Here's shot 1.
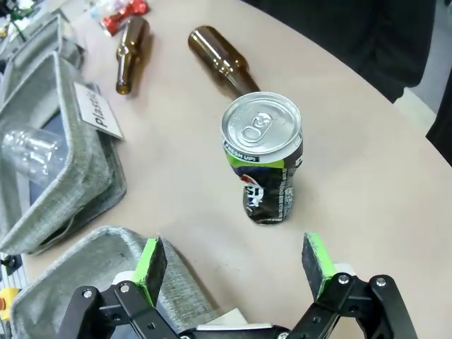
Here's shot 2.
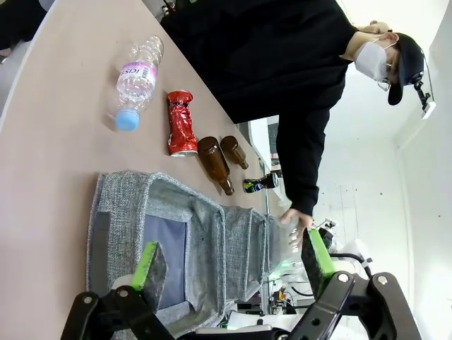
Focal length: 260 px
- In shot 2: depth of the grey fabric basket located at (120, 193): 269 mm
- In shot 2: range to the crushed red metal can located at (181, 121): 468 mm
